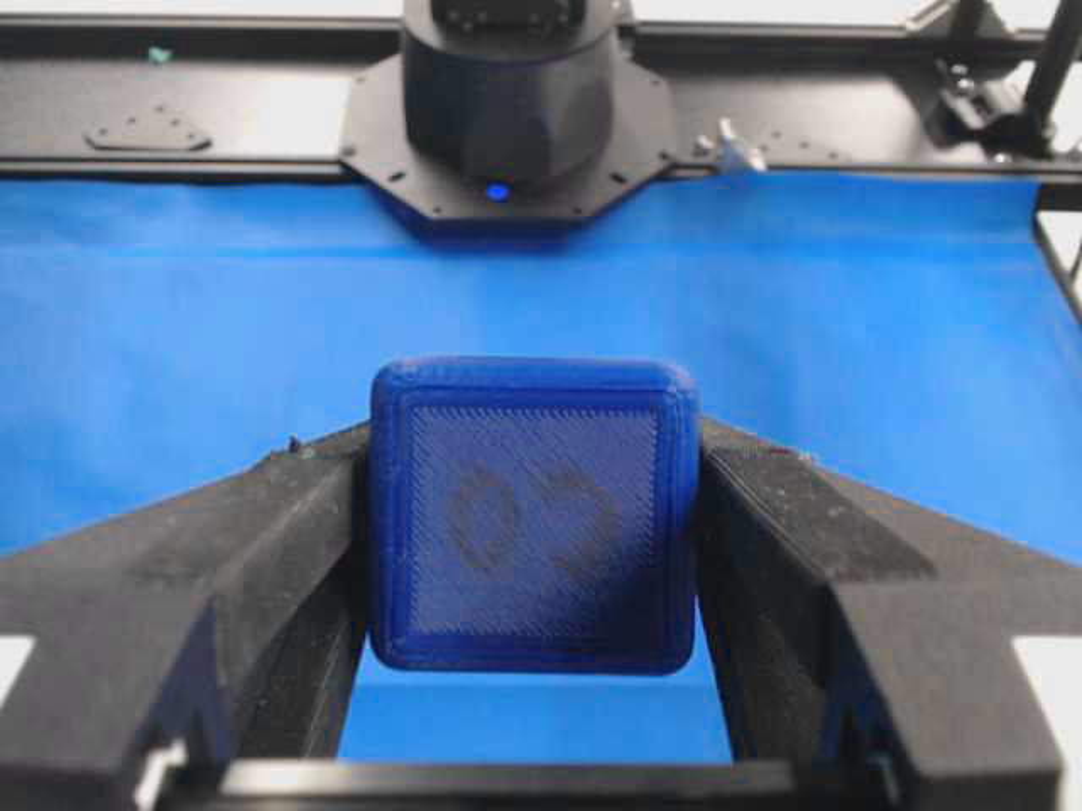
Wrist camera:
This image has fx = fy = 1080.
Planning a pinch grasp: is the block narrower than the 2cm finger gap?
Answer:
nope
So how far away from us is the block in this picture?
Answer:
13.7cm
